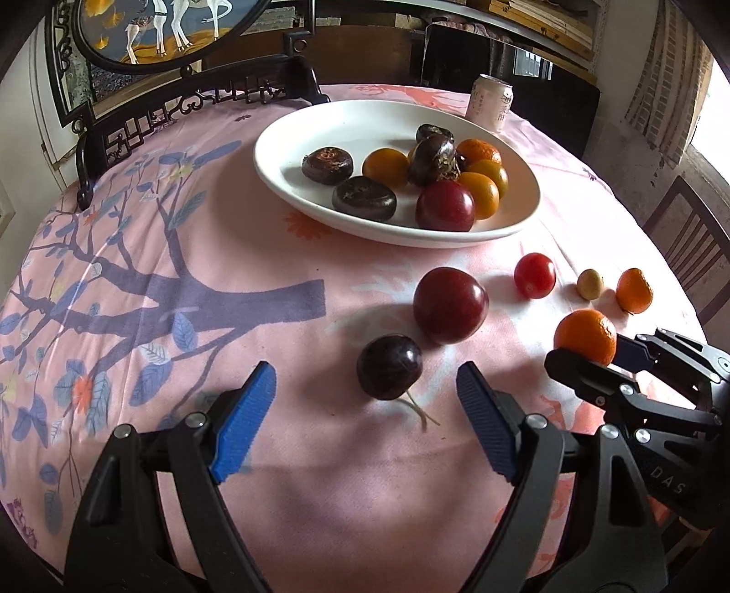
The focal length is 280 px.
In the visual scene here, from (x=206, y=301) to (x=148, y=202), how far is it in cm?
16.0

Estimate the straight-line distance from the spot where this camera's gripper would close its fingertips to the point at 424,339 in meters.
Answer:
0.037

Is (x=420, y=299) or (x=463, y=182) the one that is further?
(x=463, y=182)

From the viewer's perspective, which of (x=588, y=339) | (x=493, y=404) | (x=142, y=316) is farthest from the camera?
(x=142, y=316)

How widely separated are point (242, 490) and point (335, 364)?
0.078m

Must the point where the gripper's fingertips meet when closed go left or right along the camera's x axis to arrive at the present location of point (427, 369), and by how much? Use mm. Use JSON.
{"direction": "right", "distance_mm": 32}

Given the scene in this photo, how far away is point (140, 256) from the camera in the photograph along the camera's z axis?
16.7 centimetres

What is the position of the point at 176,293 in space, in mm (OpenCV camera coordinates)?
(-120, 3, 149)

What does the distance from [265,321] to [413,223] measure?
0.118m

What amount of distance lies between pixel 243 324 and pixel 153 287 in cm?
8.0

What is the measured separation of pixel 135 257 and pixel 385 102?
0.317 metres

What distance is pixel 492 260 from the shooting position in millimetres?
186

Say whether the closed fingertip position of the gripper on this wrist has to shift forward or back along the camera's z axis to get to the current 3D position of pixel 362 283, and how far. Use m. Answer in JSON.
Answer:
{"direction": "forward", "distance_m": 0.034}

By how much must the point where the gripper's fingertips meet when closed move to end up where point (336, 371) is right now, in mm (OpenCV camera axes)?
(-14, 5, 2)

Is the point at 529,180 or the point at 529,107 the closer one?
the point at 529,180

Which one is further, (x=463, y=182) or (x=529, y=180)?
(x=529, y=180)

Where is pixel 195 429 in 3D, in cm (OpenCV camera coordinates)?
(-5.1, 4.2, 6.6)

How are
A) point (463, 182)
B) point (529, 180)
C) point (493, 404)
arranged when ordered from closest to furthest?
point (493, 404) → point (463, 182) → point (529, 180)

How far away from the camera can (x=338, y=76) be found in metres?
0.838

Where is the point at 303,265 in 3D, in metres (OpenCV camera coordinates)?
(-0.038, -0.015, 0.167)

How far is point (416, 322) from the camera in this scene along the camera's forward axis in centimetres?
13.9

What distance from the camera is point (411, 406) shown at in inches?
4.94

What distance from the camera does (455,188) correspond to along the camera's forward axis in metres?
0.158

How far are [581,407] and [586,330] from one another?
2.38 inches

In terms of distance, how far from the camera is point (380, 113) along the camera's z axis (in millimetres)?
292

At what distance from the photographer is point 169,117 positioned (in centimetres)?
27.4

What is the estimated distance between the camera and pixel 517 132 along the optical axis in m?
0.382
